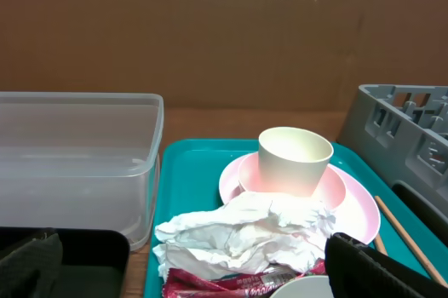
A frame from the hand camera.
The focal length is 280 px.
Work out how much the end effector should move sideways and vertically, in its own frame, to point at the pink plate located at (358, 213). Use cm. right: 19.1cm, down: 14.0cm
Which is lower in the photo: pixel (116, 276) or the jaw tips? pixel (116, 276)
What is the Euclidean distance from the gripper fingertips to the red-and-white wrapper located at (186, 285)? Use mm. ~162mm
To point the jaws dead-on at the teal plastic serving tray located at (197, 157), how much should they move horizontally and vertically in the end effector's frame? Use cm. right: 0.3cm, down: 13.8cm
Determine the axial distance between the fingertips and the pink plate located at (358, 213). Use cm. ~18.3cm
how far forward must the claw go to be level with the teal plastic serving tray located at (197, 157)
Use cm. ~31.5cm
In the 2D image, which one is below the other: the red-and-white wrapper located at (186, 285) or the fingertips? the red-and-white wrapper located at (186, 285)
